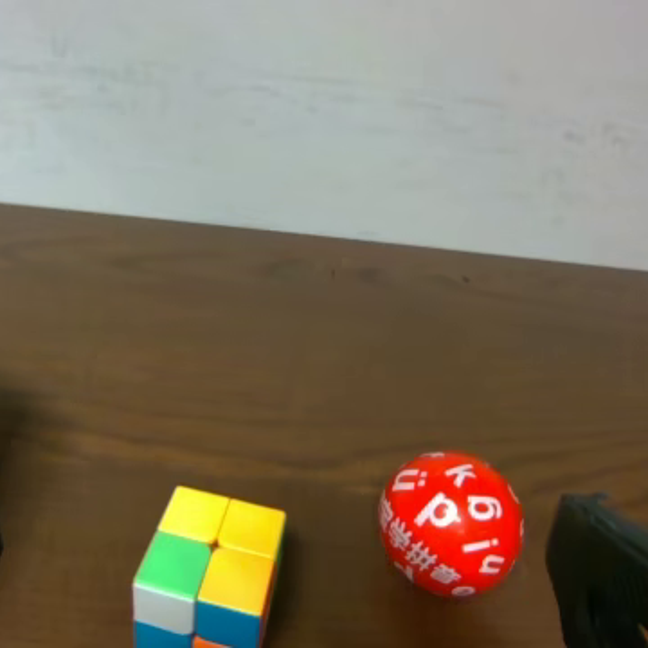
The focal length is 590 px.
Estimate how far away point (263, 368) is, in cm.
41.1
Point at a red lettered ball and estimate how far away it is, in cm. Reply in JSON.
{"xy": [452, 524], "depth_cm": 24.1}
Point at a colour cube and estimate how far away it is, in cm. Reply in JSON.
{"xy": [207, 573], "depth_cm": 21.6}
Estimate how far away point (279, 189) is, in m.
0.594
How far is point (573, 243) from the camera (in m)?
0.609
